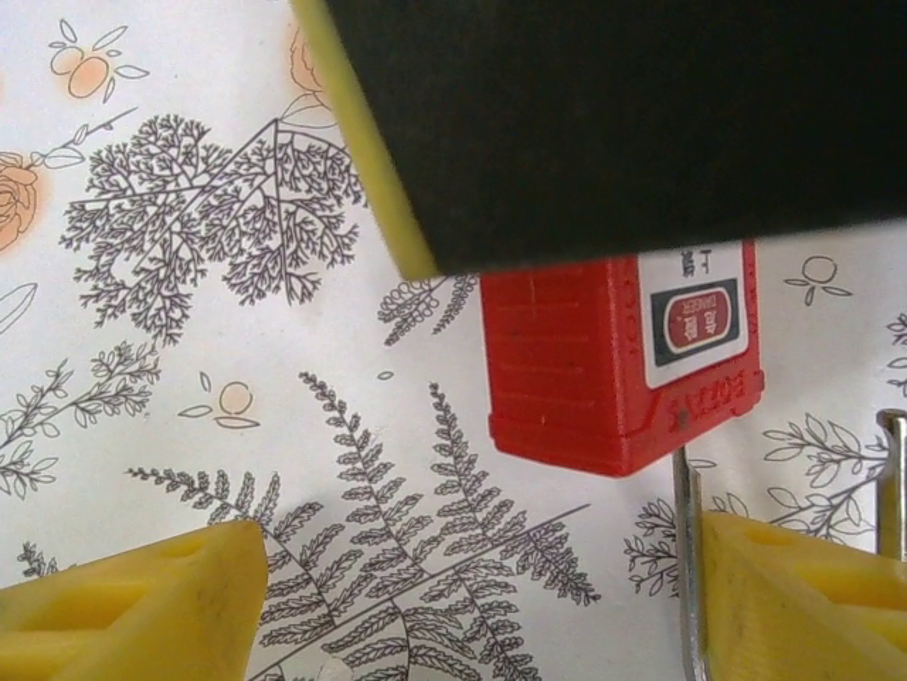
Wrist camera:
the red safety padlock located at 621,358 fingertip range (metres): 0.049
